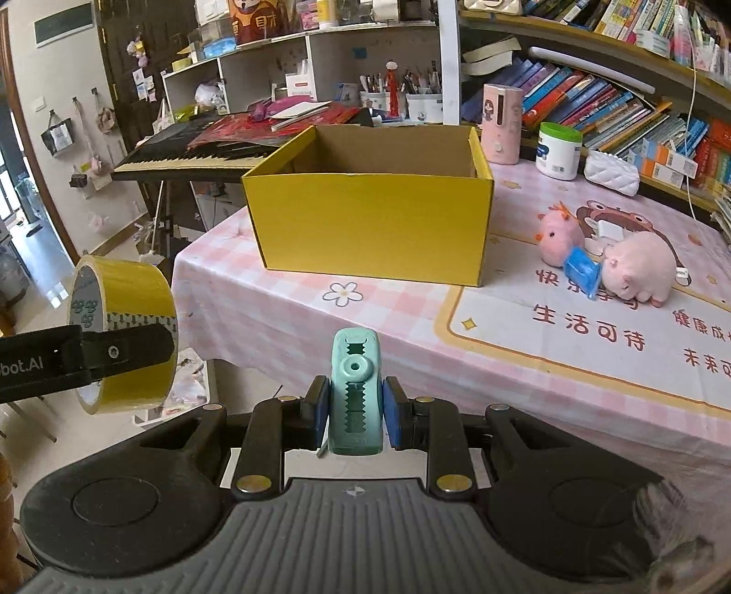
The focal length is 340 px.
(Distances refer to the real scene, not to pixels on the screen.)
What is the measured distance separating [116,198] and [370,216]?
253.0 cm

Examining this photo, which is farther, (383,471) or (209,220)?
(209,220)

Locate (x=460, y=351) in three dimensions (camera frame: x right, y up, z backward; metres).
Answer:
(0.091, -0.041, -0.276)

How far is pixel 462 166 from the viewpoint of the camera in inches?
18.21

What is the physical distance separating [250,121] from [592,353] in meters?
0.90

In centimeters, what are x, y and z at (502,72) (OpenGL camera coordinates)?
(34.4, 53.0, -59.7)

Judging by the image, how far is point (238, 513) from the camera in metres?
0.05

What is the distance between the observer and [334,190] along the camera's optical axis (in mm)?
297

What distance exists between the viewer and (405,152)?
469 mm

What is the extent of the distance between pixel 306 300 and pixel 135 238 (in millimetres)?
2433

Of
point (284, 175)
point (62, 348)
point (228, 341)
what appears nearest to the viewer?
point (62, 348)

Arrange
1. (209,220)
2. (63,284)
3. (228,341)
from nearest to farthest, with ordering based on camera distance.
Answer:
1. (228,341)
2. (209,220)
3. (63,284)

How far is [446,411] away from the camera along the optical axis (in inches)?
3.41

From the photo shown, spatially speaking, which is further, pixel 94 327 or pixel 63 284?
pixel 63 284

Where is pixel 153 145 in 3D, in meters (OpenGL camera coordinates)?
(-0.719, 0.573, -0.987)

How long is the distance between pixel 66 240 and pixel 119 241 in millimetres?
456

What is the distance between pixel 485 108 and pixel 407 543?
0.71 metres

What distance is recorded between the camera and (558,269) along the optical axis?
345 millimetres

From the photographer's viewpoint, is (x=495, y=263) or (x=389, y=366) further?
(x=495, y=263)

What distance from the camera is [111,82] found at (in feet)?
5.06

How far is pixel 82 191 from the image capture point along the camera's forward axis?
1731 millimetres

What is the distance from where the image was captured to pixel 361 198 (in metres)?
0.30

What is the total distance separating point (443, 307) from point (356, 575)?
29.6 centimetres
